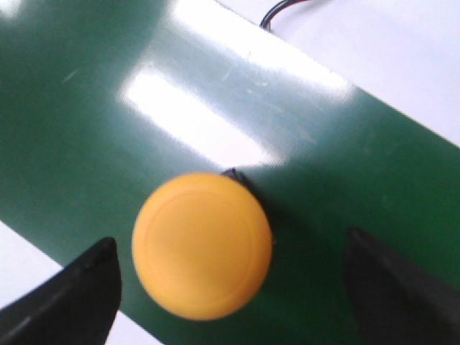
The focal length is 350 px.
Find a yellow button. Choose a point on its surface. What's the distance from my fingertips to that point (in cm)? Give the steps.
Where the fingertips would meet: pixel (236, 261), depth ≈ 11.7 cm
Yellow button: pixel (203, 244), depth ≈ 9.9 cm
Forward = object depth − fingertip depth = 9.9 − 11.7 = -1.8 cm
Right of the fingertips ≈ -1.0 cm
Down from the fingertips ≈ -0.9 cm
Straight-line distance = √(forward² + right² + down²) = √((-1.8)² + (-1.0)² + (-0.9)²) = 2.2 cm
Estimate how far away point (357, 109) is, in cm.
16.4
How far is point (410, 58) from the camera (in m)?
0.23
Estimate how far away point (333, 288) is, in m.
0.16
